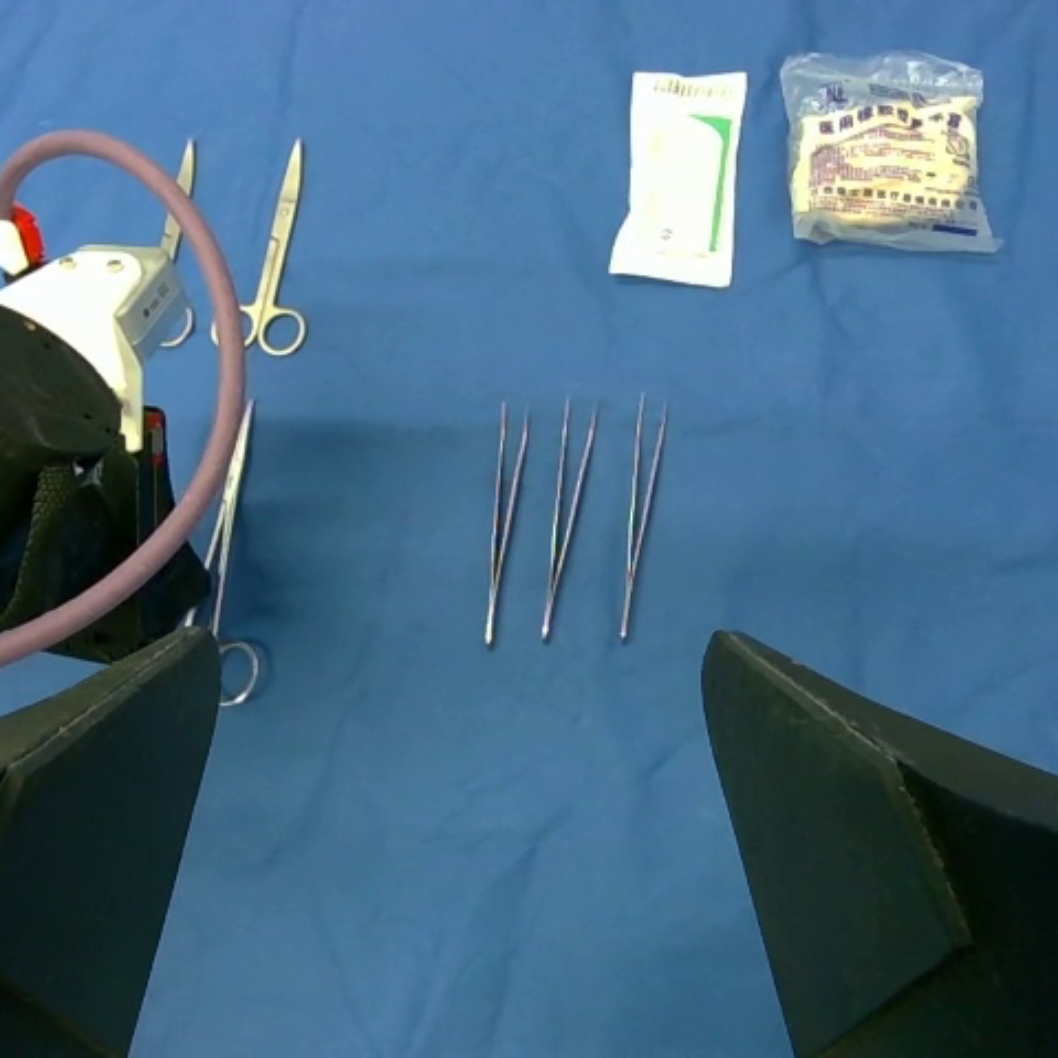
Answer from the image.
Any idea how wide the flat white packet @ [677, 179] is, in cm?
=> 5.3 cm
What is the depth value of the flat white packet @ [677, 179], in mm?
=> 450 mm
